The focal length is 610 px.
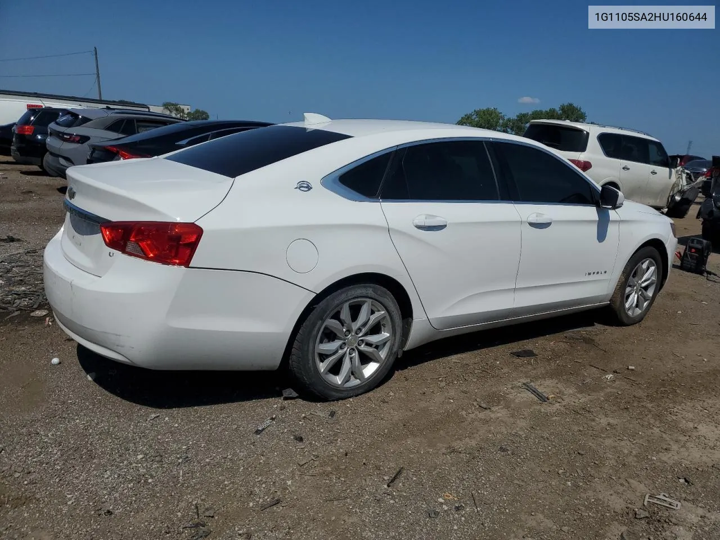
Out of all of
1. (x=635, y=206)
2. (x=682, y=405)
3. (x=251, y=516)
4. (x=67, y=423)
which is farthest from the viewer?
(x=635, y=206)

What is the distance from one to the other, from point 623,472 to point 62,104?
25342 mm

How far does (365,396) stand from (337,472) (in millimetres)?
857

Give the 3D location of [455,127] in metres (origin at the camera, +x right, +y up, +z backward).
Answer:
(0.69, 1.04, -4.40)

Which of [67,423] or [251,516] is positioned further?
[67,423]

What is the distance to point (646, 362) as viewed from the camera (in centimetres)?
481

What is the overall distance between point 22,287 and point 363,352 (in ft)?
10.8

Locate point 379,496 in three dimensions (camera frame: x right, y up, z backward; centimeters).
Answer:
(9, -107, -286)

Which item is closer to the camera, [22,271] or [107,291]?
[107,291]

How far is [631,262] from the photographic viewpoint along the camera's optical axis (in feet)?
17.5

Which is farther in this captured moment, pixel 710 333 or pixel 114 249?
pixel 710 333

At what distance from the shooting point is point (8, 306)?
4824mm

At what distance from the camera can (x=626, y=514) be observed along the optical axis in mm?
2863

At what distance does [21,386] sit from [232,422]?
1.37 meters

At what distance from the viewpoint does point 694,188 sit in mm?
13742

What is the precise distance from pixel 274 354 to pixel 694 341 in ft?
13.2

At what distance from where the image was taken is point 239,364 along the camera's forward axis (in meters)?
3.34

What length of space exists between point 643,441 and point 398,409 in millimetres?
1441

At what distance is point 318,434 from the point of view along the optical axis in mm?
3352

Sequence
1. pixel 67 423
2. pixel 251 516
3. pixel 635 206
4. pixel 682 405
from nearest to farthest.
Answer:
pixel 251 516, pixel 67 423, pixel 682 405, pixel 635 206

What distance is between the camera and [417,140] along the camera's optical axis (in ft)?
13.2

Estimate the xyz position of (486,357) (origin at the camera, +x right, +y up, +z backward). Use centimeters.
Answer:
(97, -67, -463)

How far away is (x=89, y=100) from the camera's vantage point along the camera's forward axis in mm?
27688
